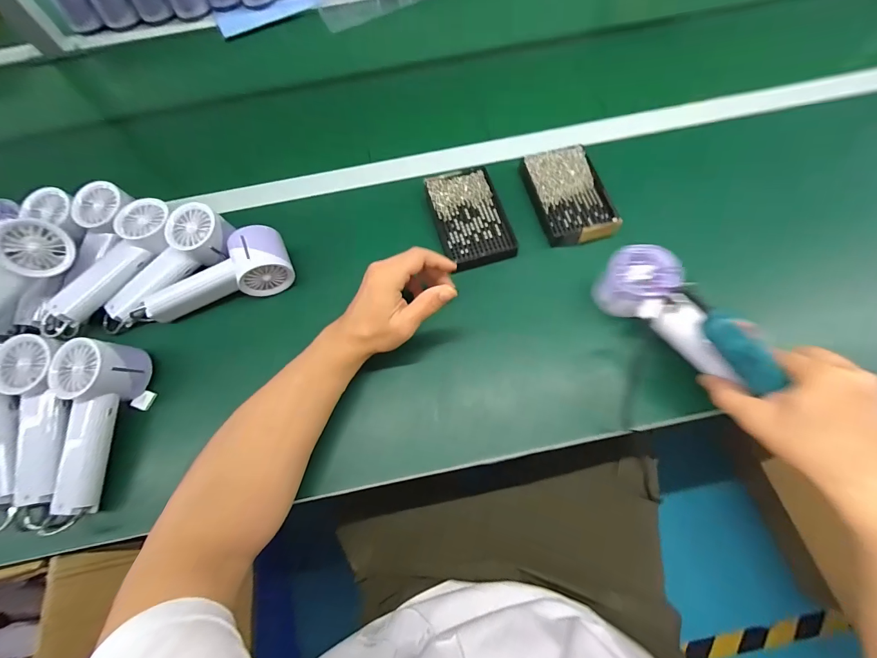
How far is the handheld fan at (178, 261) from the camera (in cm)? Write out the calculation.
Edges: (103, 322), (233, 228)
Physical size: about 19.9 cm
Size in pixels = sqrt((233 - 103)^2 + (322 - 228)^2) = 160 px
Focal length: about 370 px
Depth = focal length * physical size / size in pixels = 370 * 19.9 / 160 = 46.0 cm
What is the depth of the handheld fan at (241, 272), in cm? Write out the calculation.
Edges: (131, 313), (295, 272)
Physical size: about 20.2 cm
Size in pixels = sqrt((295 - 131)^2 + (313 - 272)^2) = 169 px
Depth = focal length * physical size / size in pixels = 370 * 20.2 / 169 = 44.2 cm
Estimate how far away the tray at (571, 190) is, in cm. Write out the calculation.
Edges: (550, 150), (589, 242)
Physical size: about 13.1 cm
Size in pixels = sqrt((589 - 550)^2 + (242 - 150)^2) = 100 px
Depth = focal length * physical size / size in pixels = 370 * 13.1 / 100 = 48.5 cm
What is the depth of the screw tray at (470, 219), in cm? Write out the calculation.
Edges: (457, 172), (485, 265)
Physical size: about 12.7 cm
Size in pixels = sqrt((485 - 457)^2 + (265 - 172)^2) = 97 px
Depth = focal length * physical size / size in pixels = 370 * 12.7 / 97 = 48.4 cm
